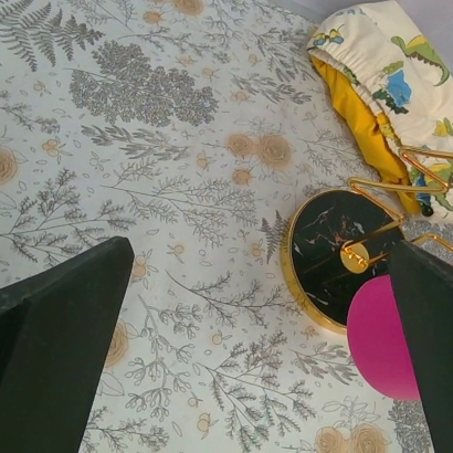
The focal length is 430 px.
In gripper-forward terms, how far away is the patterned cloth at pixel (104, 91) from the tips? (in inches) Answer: 11.1
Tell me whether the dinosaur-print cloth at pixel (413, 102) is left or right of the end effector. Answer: right
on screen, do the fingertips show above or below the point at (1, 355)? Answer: above
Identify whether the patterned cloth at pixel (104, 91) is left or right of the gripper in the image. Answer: left
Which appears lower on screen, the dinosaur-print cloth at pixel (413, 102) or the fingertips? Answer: the fingertips
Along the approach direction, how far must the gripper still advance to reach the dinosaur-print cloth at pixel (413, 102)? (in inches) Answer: 13.7
